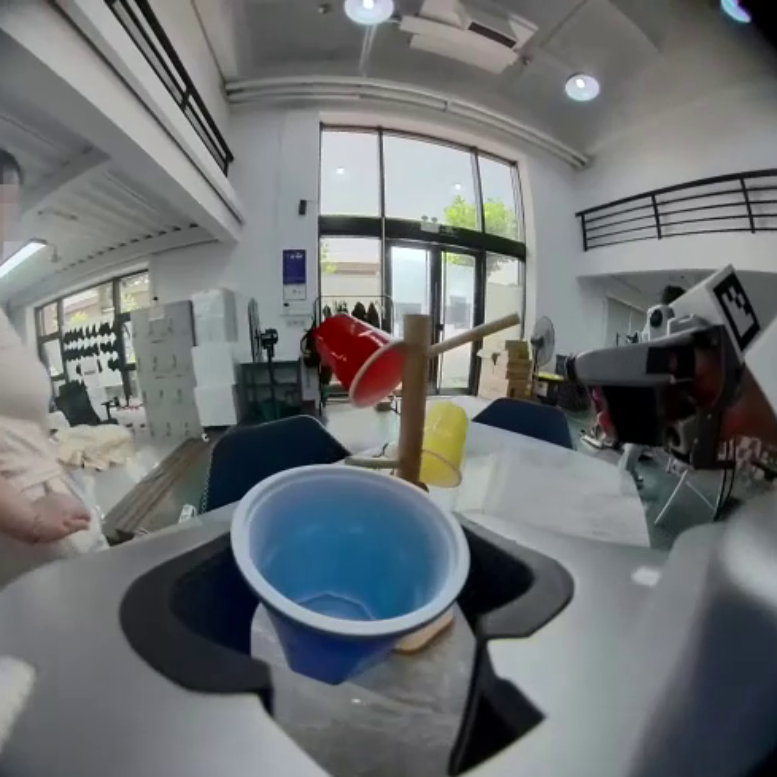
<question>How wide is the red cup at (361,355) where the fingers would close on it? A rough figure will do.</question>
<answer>I'd put it at 56 millimetres.</answer>
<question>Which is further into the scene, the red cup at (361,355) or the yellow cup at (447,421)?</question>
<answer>Looks like the yellow cup.</answer>
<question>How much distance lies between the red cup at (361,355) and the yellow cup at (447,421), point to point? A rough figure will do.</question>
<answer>Around 115 millimetres, point to point.</answer>
